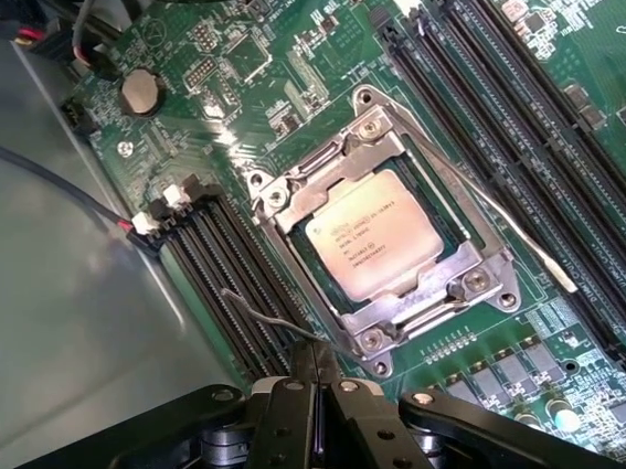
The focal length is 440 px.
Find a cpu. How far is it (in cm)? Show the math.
Pixel: (372, 236)
Opposite edges: (323, 261), (417, 201)
Apparent span = sqrt((417 - 323)**2 + (261 - 201)**2) = 112 px
Physical span ~ 4.3 cm
Depth = focal length * physical span / apparent span = 440 * 4.3 / 112 = 16.9 cm
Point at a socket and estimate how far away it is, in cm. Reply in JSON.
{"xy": [456, 285], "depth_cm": 16.2}
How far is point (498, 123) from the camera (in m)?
0.15
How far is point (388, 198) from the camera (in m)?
0.17
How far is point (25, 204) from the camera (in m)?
0.17
